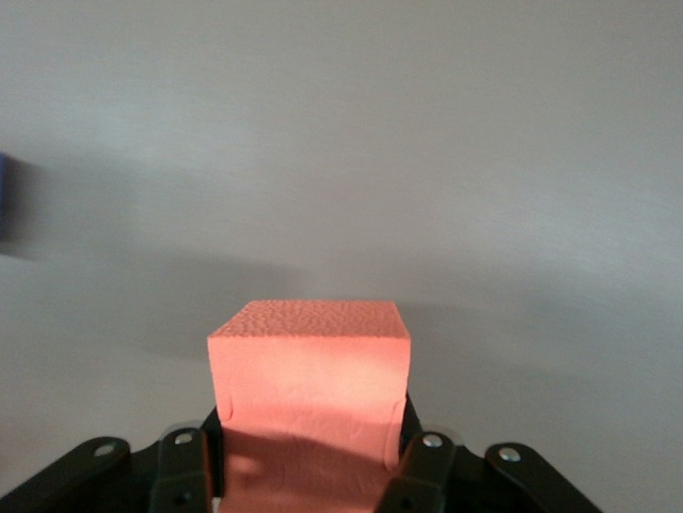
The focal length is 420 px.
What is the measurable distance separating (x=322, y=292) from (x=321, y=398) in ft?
0.46

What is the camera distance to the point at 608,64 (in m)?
0.24

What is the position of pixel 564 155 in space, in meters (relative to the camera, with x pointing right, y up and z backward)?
(0.134, 0.065, -0.251)

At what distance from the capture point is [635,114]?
0.813ft

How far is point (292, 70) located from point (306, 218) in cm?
9.0

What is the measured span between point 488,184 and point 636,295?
0.389ft

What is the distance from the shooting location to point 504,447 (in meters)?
0.11

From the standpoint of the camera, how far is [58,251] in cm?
26.5

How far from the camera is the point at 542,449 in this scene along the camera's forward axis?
0.890 ft

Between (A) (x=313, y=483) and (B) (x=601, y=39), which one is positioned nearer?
(A) (x=313, y=483)

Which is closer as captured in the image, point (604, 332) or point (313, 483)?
point (313, 483)

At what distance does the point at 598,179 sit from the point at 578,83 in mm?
58

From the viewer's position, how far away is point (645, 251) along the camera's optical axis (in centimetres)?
25.6

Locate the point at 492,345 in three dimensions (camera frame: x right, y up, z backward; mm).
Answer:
(95, -54, -265)

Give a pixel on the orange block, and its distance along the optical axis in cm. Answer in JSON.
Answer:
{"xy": [310, 402], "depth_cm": 12.5}

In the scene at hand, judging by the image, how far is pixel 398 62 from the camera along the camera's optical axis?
24.8 centimetres

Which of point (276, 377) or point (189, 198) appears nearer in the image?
point (276, 377)

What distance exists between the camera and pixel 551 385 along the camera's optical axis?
0.27 m
